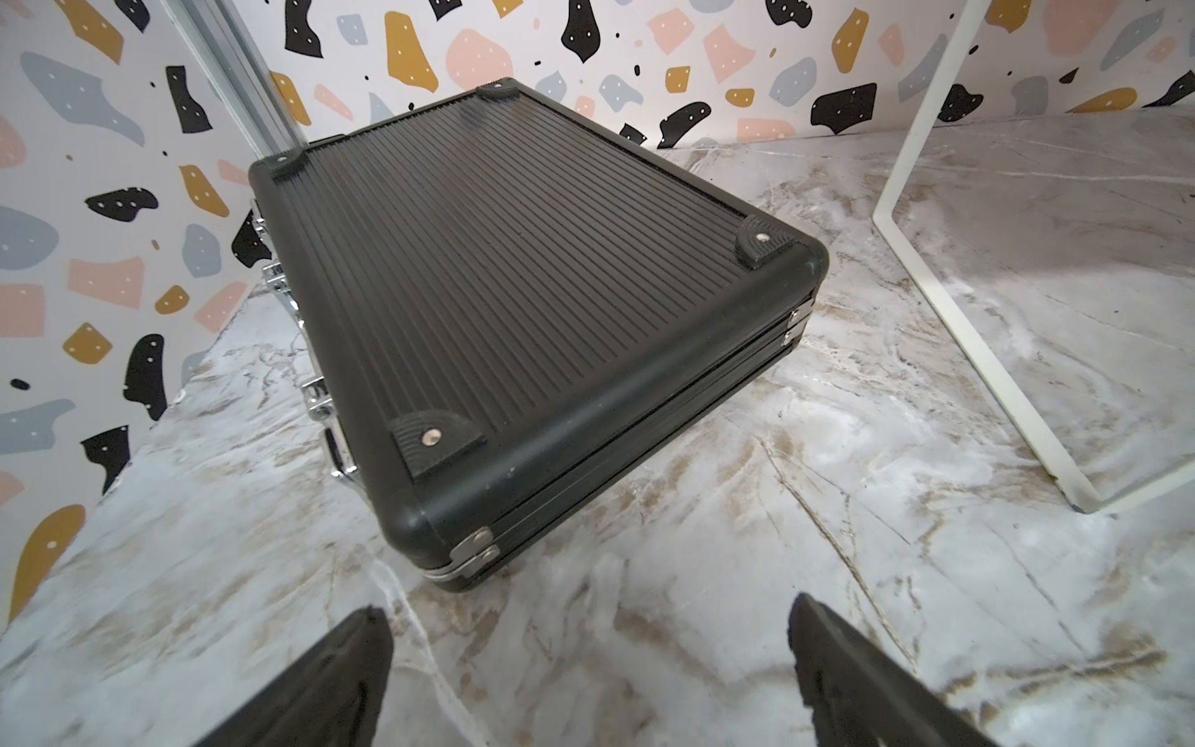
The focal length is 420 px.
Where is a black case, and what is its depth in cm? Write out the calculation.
Position in the image: (541, 294)
Edges: (326, 387), (779, 221)
Span in the image = √((779 − 326)² + (387 − 221)²) = 482 px
Physical span ≈ 20.2 cm
Distance from the camera = focal length × physical span / span in the image = 420 × 20.2 / 482 = 17.6 cm
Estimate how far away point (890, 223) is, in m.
0.28
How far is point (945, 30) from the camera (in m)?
0.35
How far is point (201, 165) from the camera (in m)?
0.34
